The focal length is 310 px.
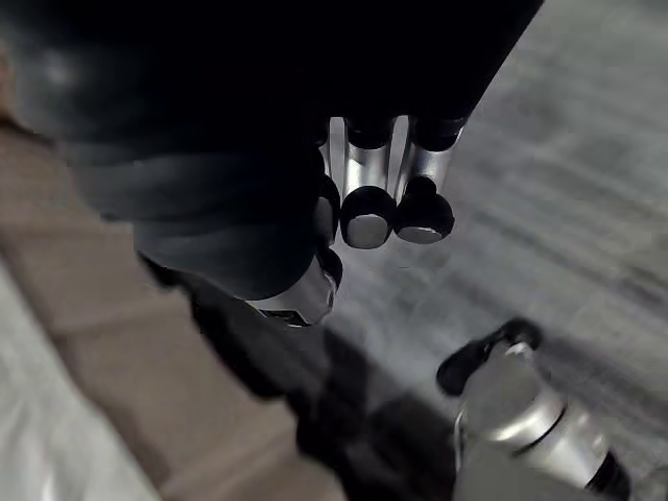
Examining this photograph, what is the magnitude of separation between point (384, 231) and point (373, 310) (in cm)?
52.2

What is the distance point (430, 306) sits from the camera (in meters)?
0.575

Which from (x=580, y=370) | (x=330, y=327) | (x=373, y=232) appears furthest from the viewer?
(x=330, y=327)

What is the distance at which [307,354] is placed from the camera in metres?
0.682

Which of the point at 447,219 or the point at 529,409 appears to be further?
the point at 529,409

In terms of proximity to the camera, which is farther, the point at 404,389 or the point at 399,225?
the point at 404,389

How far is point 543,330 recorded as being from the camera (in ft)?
1.642

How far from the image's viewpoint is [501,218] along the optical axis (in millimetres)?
527

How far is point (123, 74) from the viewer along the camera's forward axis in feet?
0.139

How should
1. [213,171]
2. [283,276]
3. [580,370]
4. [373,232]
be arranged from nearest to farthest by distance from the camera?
1. [213,171]
2. [283,276]
3. [373,232]
4. [580,370]

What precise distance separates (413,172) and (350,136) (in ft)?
0.099

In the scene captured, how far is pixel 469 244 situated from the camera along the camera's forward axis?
54.9cm

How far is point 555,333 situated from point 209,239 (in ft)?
1.926

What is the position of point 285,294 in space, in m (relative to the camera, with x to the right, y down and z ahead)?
(-0.011, 0.009, 0.089)

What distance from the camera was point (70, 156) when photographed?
5.2 cm

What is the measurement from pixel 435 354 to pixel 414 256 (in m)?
0.181

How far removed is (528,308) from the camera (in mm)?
508

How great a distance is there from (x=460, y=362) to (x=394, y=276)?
189mm

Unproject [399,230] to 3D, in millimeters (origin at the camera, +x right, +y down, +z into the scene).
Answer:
(29, -13, 122)

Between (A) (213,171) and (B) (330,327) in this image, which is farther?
(B) (330,327)

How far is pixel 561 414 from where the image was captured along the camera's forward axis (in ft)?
0.912

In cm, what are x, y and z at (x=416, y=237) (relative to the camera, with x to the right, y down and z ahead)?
(3.6, -1.0, 12.5)

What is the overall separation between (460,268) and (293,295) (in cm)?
52.4
